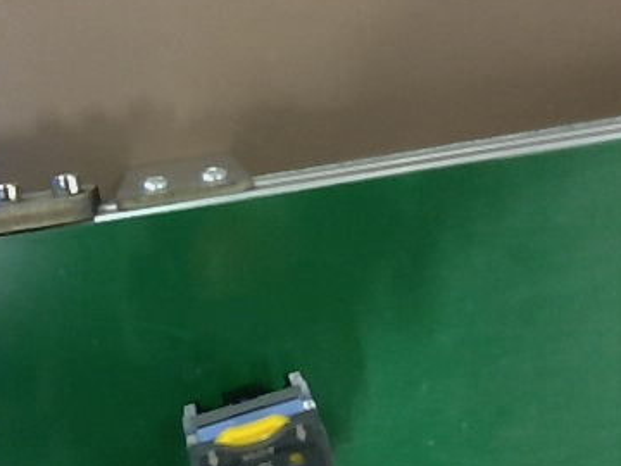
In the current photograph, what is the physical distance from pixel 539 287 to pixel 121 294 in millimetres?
104

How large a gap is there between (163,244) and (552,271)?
9.7cm

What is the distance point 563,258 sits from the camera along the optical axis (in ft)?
0.675

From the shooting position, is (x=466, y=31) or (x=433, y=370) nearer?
(x=433, y=370)

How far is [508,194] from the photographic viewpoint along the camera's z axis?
0.200 metres

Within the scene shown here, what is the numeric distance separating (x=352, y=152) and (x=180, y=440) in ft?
0.368

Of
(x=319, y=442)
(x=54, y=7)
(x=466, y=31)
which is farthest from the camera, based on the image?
(x=466, y=31)

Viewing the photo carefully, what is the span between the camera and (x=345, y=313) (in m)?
0.199

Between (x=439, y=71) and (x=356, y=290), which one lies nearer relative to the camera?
(x=356, y=290)

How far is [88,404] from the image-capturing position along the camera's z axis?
0.193 meters

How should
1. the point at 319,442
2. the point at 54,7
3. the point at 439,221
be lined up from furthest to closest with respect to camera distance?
1. the point at 54,7
2. the point at 439,221
3. the point at 319,442

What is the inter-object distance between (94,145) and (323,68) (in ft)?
0.253

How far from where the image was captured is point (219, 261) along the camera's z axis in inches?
7.54

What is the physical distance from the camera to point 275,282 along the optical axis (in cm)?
19.5

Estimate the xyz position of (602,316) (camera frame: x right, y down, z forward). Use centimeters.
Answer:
(7.4, 2.1, 21.1)

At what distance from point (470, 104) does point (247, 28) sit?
0.077 m

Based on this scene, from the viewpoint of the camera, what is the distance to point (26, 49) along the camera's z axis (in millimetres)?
240

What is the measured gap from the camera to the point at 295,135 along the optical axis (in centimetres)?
26.0

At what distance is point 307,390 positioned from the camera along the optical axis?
7.45 inches

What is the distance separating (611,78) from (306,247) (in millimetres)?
139

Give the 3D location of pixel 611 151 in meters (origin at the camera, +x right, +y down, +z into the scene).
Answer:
(0.072, -0.020, 0.202)

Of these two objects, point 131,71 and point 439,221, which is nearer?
point 439,221

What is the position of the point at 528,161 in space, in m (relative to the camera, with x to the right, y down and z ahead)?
(0.052, -0.017, 0.199)
